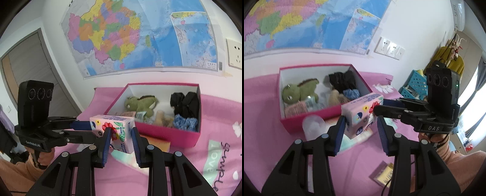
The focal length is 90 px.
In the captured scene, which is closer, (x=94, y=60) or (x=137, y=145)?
(x=137, y=145)

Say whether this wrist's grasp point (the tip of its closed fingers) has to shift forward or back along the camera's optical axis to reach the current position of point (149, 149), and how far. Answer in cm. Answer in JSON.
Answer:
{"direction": "back", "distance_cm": 5.7}

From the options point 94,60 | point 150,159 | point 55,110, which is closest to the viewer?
point 150,159

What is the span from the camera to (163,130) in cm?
18.0

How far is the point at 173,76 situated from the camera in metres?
0.29

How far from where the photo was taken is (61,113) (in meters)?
1.21

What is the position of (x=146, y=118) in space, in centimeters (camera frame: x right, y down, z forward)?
(8.3, 4.5, 30.7)

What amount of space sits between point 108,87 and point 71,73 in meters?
0.61

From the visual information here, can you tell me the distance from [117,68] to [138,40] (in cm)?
18.9

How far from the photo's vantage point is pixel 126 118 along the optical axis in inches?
4.56

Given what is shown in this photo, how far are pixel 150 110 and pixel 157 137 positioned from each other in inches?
4.48

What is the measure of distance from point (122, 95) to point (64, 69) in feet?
3.46

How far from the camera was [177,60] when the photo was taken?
0.791ft

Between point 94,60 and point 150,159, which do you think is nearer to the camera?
point 150,159

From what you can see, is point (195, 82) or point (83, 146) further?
point (83, 146)

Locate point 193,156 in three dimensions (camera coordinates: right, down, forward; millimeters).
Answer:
(183, 132, 159)

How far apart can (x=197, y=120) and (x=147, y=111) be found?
0.17m

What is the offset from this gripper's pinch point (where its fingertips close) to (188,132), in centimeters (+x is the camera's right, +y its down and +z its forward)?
(12.8, 1.7, 1.2)

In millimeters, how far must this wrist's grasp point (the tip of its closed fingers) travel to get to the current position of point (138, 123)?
96

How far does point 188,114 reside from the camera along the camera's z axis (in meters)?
0.22

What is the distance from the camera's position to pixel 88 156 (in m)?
0.06

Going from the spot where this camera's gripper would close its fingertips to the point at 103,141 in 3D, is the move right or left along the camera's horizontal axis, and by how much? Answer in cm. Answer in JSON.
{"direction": "left", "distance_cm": 1.9}

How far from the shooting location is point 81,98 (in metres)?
1.20

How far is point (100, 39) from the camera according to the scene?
368mm

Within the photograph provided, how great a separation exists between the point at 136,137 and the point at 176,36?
30.1cm

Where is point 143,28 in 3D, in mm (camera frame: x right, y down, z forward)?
(74, -261, 229)

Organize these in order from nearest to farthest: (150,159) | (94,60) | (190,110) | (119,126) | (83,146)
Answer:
1. (150,159)
2. (119,126)
3. (190,110)
4. (83,146)
5. (94,60)
